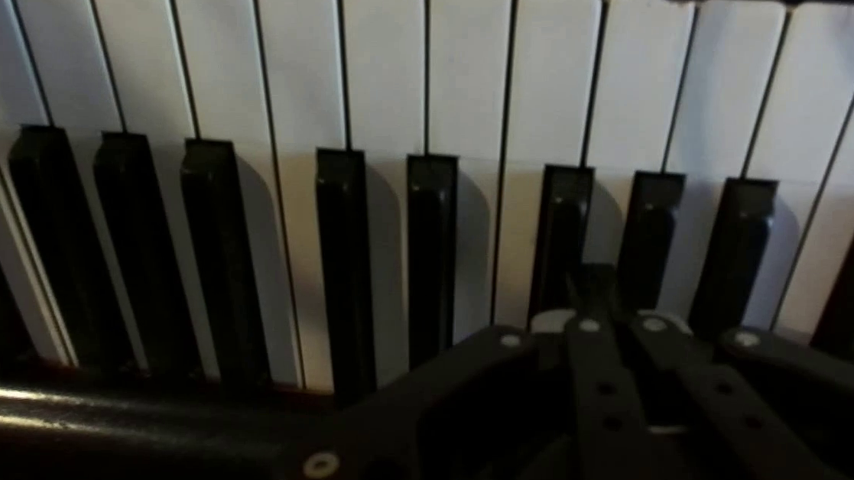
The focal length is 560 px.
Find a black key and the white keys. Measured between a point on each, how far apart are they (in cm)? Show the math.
Black key: at (563, 217), depth ≈ 16.7 cm
White keys: at (552, 73), depth ≈ 15.6 cm
Offset across the image ≈ 4.0 cm
Depth offset = 16.7 - 15.6 = 1.1 cm
Straight-line distance = √(offset across the image² + depth offset²) = √(4.0² + 1.1²) = 4.1 cm
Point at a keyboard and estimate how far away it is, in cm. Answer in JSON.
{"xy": [465, 117], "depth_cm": 16.4}
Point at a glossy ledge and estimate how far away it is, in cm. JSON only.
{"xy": [129, 423], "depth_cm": 20.1}
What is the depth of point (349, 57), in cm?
15.9
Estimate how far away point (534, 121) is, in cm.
16.3
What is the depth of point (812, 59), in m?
0.15
